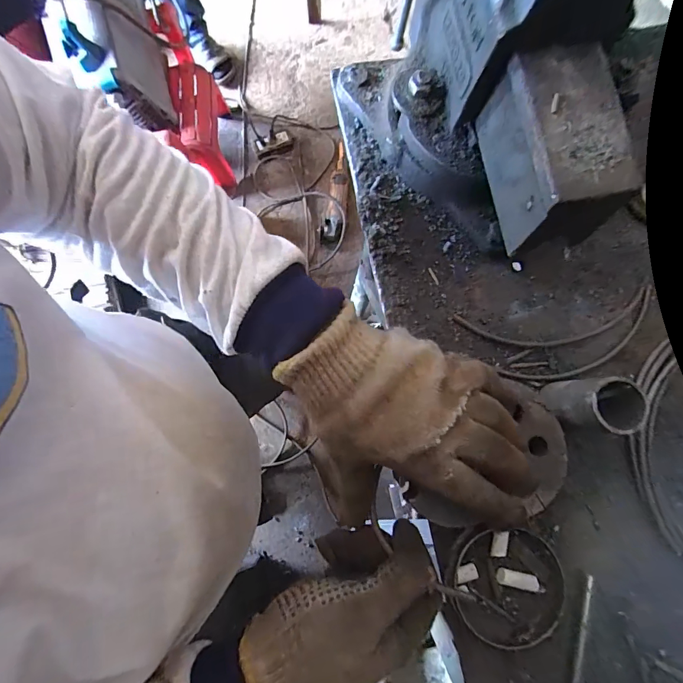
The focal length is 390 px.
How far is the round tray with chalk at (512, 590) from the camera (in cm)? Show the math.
Opposite edges: (505, 530), (505, 651)
Actual size ≈ 9.9 cm
Size in pixels = 651 - 530 = 121 px
Distance = focal length * actual size / size in pixels = 390 * 9.9 / 121 = 31.9 cm
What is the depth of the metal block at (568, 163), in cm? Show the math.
Opposite edges: (529, 53), (579, 241)
Actual size ≈ 13.9 cm
Size in pixels = sqrt((579 - 529)^2 + (241 - 53)^2) = 195 px
Distance = focal length * actual size / size in pixels = 390 * 13.9 / 195 = 27.8 cm
